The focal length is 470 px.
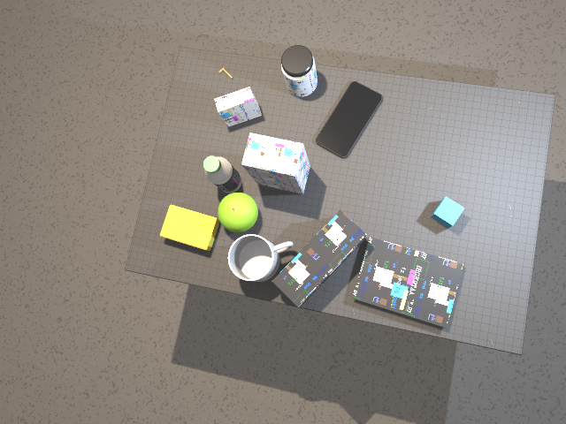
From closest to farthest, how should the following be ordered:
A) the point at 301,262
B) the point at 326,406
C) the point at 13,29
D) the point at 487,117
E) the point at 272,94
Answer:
the point at 301,262 < the point at 487,117 < the point at 272,94 < the point at 326,406 < the point at 13,29

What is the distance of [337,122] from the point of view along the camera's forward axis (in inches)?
38.36

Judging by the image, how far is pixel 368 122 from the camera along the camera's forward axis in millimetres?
967

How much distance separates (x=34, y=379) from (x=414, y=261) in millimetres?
1421

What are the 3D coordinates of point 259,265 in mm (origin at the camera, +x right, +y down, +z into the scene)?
(-47, 107, 951)

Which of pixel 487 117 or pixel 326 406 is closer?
pixel 487 117

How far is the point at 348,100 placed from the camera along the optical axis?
97.9 centimetres

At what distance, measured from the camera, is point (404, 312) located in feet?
2.909

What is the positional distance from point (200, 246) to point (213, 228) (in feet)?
0.148

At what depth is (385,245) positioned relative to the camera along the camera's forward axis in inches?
35.91

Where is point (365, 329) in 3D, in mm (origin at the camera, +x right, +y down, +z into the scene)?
(265, 378, 1519)

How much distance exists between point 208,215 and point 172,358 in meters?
0.830

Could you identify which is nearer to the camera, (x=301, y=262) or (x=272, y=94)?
(x=301, y=262)

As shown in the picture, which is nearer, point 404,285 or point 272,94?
point 404,285

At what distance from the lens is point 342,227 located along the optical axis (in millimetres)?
875

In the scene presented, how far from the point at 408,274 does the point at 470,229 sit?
5.90 inches

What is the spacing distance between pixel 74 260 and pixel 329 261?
1.174 metres

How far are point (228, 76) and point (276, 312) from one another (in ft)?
2.725

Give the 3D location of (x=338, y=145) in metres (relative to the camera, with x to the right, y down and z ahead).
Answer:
(0.113, -0.136, 0.966)

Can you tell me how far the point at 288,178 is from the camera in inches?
33.46

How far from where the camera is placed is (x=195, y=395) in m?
1.558

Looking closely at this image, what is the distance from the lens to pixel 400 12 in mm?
1681

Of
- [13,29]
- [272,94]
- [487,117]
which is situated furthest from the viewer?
[13,29]
